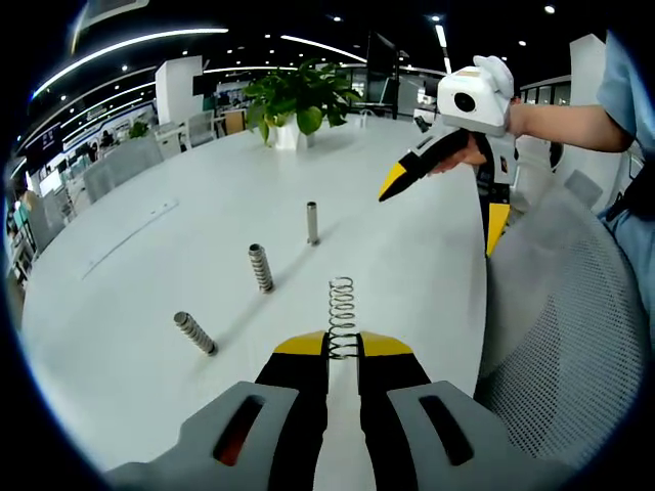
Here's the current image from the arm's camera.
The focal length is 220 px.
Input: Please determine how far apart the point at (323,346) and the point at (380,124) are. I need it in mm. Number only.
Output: 1367
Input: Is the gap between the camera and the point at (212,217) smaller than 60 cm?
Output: yes
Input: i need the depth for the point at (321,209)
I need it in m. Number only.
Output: 0.356
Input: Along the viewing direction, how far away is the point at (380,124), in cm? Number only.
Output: 119.2
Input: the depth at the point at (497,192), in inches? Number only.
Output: 6.1
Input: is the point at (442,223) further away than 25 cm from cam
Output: yes
